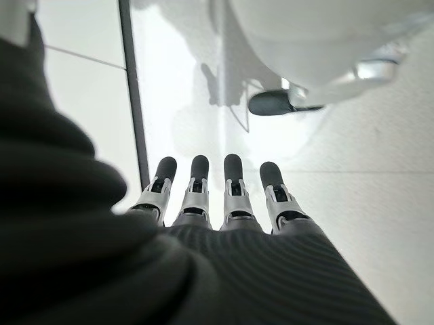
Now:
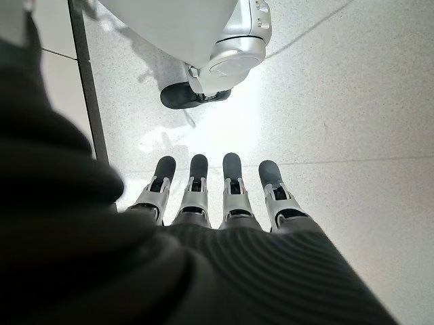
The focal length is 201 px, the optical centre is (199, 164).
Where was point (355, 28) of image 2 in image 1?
out of view
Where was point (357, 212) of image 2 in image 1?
[413, 232]
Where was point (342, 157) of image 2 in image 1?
[397, 167]
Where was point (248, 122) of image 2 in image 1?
[285, 126]
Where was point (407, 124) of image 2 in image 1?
out of view
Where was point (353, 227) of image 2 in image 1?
[406, 248]
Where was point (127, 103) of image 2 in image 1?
[166, 106]
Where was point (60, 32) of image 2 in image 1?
[110, 44]
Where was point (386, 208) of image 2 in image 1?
out of view
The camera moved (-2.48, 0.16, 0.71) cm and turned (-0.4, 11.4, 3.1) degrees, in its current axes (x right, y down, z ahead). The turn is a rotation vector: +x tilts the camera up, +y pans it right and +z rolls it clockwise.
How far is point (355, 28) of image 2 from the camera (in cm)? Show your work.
Match in image 1: out of view, so can't triangulate
Depth by eye ≈ 50.8 cm
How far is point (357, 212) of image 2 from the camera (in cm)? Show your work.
Match in image 1: (413, 232)
Lens distortion: too large to triangulate
Depth by eye ≈ 63.0 cm
